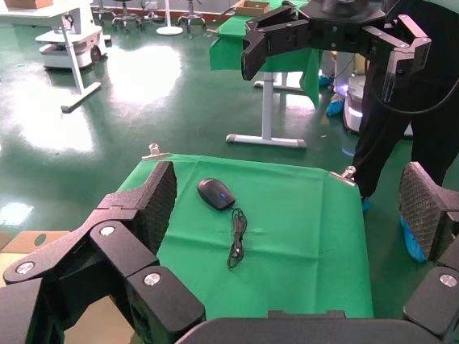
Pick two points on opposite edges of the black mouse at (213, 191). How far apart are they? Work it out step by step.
True span ≈ 9.4 cm
Opposite edges: (202, 180), (229, 207)
Span in the image = √((229 − 202)² + (207 − 180)²) = 38 px
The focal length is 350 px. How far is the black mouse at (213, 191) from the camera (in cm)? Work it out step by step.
Distance = focal length × true span ÷ span in the image = 350 × 9.4 ÷ 38 = 86.6 cm
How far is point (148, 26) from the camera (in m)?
4.80
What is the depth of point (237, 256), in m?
0.69
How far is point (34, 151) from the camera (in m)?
2.28
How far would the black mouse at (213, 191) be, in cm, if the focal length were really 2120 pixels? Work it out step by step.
Distance = focal length × true span ÷ span in the image = 2120 × 9.4 ÷ 38 = 524.4 cm
